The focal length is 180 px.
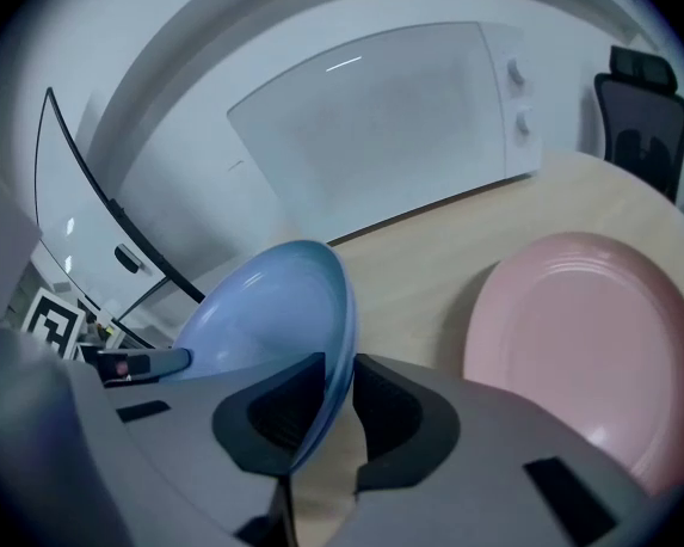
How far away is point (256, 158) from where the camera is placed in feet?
0.656

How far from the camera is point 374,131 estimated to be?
0.186m

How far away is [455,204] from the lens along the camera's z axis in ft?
0.826

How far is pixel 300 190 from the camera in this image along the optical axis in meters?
0.235

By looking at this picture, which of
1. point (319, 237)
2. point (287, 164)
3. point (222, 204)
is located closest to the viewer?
point (287, 164)

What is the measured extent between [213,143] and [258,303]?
2.231ft

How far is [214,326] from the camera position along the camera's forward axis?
0.187 meters

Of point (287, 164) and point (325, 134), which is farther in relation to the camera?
point (287, 164)

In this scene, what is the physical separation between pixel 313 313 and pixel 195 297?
0.627 meters

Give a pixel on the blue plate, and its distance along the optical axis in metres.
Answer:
(285,327), 0.158 metres

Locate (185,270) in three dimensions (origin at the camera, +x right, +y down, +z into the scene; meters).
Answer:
(-0.910, -0.012, 0.859)

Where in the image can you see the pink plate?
(590,339)

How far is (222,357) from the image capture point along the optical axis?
16.4 centimetres

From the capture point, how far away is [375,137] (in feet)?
0.626

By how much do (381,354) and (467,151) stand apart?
287 mm

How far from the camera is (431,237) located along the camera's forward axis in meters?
0.228

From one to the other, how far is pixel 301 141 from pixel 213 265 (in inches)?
36.10

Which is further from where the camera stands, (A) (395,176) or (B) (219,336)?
(A) (395,176)

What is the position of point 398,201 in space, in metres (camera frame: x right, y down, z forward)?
(0.084, -0.108, 0.250)
